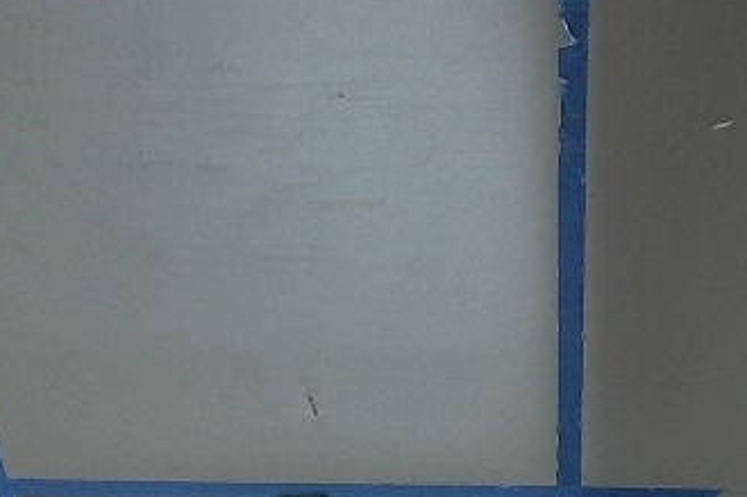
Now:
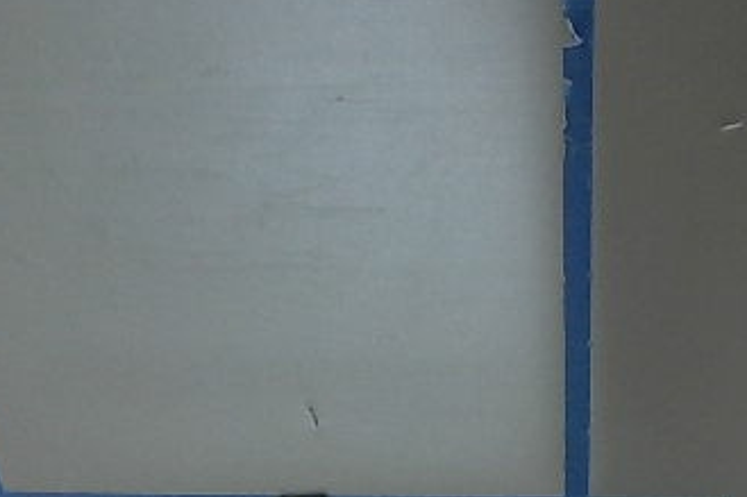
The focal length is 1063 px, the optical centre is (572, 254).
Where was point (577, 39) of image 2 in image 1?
[573, 39]
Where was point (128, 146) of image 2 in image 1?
[133, 140]
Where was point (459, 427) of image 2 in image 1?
[455, 417]
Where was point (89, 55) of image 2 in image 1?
[96, 51]
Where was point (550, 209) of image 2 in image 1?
[545, 205]
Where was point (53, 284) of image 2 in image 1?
[58, 275]
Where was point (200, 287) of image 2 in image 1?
[203, 278]
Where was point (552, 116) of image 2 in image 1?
[548, 114]
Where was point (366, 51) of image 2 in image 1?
[367, 49]
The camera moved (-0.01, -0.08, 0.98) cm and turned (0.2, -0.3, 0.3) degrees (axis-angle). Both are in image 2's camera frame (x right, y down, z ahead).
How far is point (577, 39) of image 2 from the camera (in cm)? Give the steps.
In image 1: (573, 39)
Lens distortion: small
With the camera's turn undone = (573, 39) rotated by (-0.2, 0.3, -0.3) degrees = (577, 43)
Shift in y = 43 - 39 = 4 px, too small to triangulate
Estimated depth ≈ 33.5 cm
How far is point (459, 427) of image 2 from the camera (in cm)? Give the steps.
In image 1: (455, 417)
Lens distortion: small
With the camera's turn undone = (455, 417) rotated by (-0.2, 0.3, -0.3) degrees = (461, 421)
Shift in y = 421 - 427 = -6 px, too small to triangulate
Estimated depth ≈ 40.7 cm
